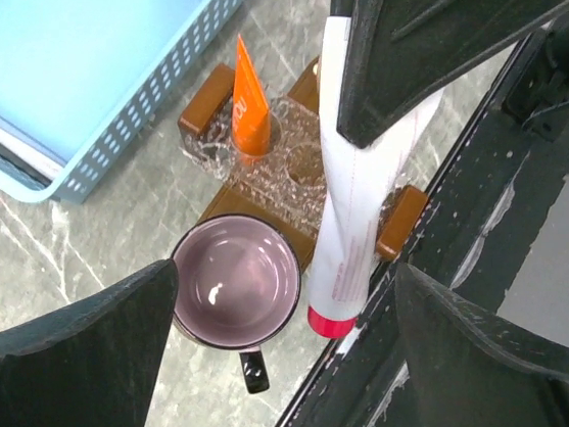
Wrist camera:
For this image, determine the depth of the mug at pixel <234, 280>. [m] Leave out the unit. 0.370
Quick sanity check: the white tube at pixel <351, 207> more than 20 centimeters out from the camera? no
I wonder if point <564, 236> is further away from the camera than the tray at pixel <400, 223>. yes
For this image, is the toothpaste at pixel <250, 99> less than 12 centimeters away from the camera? no
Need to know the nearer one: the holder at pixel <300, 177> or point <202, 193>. holder at pixel <300, 177>
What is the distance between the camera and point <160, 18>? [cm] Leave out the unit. 43.2
